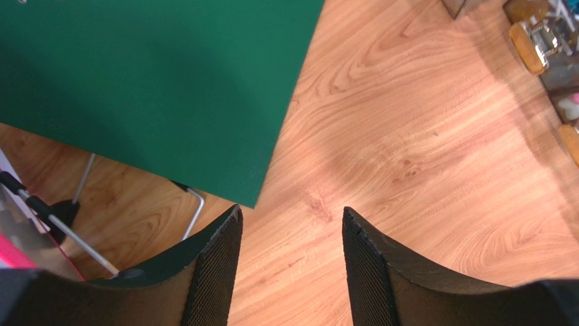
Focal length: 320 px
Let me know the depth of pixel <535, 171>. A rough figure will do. 10in
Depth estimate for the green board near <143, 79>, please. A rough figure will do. 12in
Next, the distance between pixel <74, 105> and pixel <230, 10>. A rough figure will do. 7in
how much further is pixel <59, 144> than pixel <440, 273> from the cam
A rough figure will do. 13in
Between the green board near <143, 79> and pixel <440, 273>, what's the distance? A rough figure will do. 12in
